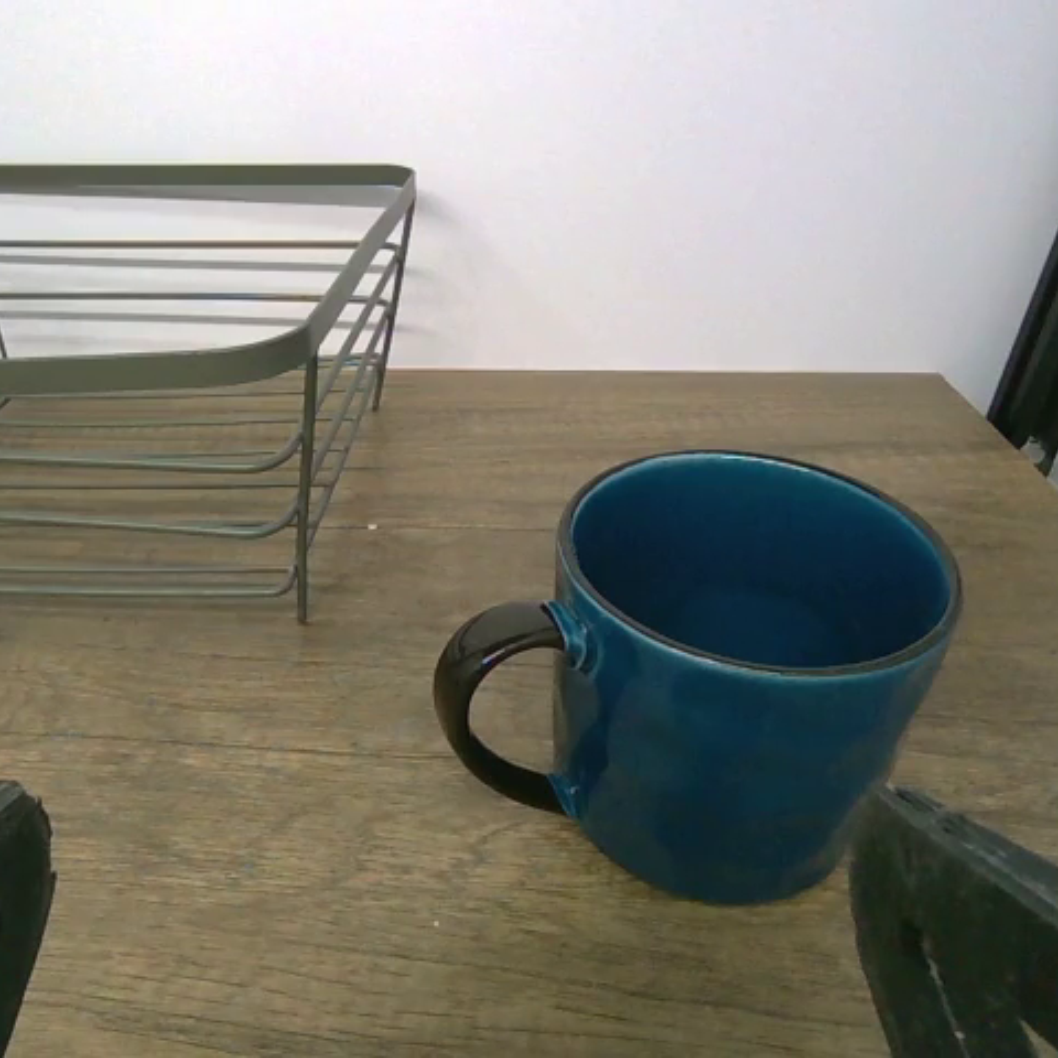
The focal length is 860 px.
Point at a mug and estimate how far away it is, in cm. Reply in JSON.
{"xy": [750, 618], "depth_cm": 25.1}
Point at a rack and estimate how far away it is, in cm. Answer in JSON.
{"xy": [25, 417], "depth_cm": 45.6}
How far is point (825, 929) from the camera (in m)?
0.21
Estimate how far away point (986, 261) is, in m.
0.45
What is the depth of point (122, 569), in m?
0.34
